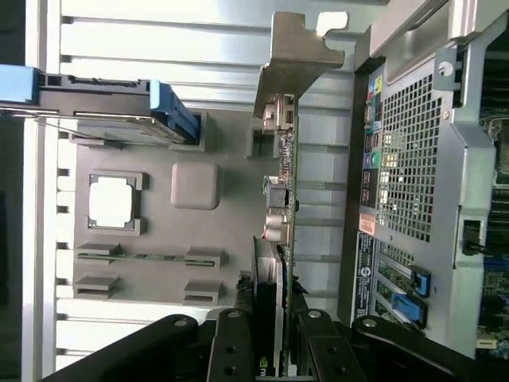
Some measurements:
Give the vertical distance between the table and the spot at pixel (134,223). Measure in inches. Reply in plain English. Measured up from the table, the spot at pixel (134,223) is at 0.7 in.
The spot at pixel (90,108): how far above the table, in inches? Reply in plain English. The spot at pixel (90,108) is 6.1 in above the table.
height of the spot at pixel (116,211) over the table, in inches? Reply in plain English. Relative to the table, the height of the spot at pixel (116,211) is 0.9 in.
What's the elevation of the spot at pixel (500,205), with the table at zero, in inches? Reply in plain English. The spot at pixel (500,205) is 0.8 in above the table.
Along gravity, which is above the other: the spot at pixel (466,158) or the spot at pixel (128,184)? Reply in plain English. Of the spot at pixel (466,158) and the spot at pixel (128,184), the spot at pixel (466,158) is higher.
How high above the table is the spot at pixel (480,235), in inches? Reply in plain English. Measured up from the table, the spot at pixel (480,235) is at 6.6 in.
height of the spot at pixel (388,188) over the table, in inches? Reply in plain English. Relative to the table, the height of the spot at pixel (388,188) is 3.1 in.
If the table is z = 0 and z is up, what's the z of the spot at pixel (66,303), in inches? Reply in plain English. Relative to the table, the height of the spot at pixel (66,303) is 0.0 in.
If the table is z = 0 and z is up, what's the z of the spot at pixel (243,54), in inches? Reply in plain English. Measured up from the table, the spot at pixel (243,54) is at 0.0 in.
